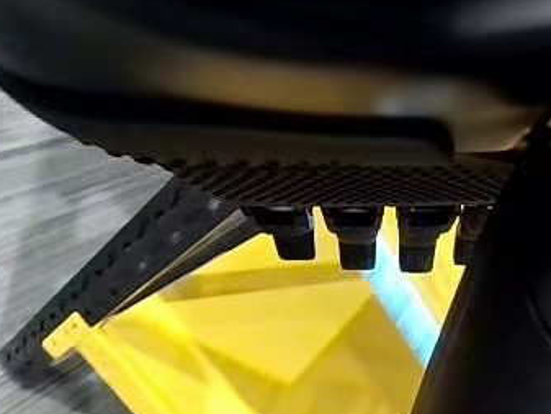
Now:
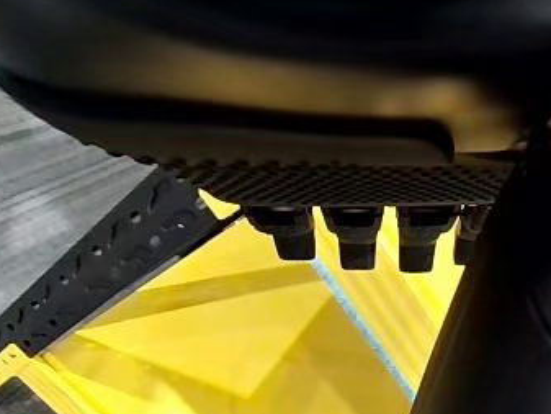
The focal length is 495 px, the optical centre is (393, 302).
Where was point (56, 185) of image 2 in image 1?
[122, 182]
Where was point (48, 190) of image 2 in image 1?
[114, 186]
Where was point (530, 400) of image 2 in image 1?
on the gripper
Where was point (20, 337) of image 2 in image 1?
[81, 309]
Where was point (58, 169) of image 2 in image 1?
[123, 166]
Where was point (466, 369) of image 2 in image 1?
on the gripper
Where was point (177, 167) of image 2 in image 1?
on the gripper
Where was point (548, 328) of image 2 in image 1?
on the gripper
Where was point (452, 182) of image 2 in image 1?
on the gripper
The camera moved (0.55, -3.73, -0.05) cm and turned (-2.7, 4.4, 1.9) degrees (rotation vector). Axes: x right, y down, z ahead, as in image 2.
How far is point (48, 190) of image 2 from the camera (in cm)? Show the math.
Match in image 1: (114, 186)
Lens distortion: small
With the camera's turn undone = (114, 186) rotated by (2.7, -4.4, -1.9) degrees = (53, 165)
Parallax in y = 165 - 190 = -25 px
Pixels from centre = 165 - 302 = -137 px
Depth = (focal length * move down - pixels from centre * move ahead) / parallax = (495 * (-3.73) - (-137) * (-0.05)) / (-25) = (-1846.35 - 6.85) / (-25) = -1853.2 / (-25) = 74.1 cm
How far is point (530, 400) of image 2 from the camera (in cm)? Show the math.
Match in image 1: it moves with the camera, so can't triangulate
Depth ≈ 5.7 cm
